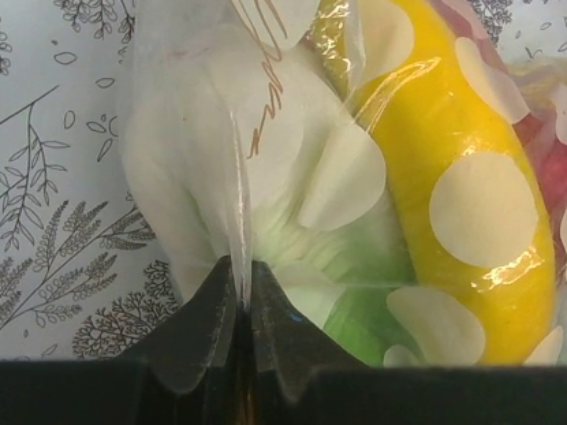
- Which of the bag at pixel (273,79) or the surface at (67,118) is the shorter distance from the camera?
- the bag at pixel (273,79)
- Which one's further back, the surface at (111,205) or the surface at (325,226)?
- the surface at (111,205)
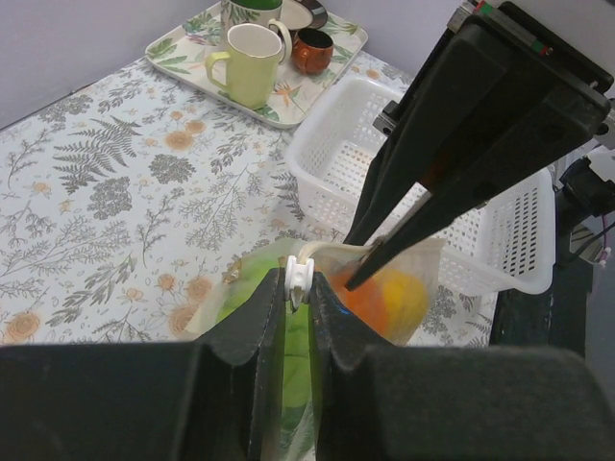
- Which of the white zip slider at pixel (297,274) or the surface at (20,323) is the shorter distance from the camera?
- the white zip slider at pixel (297,274)
- Which one's further back, the surface at (156,211) or the surface at (268,416)?
- the surface at (156,211)
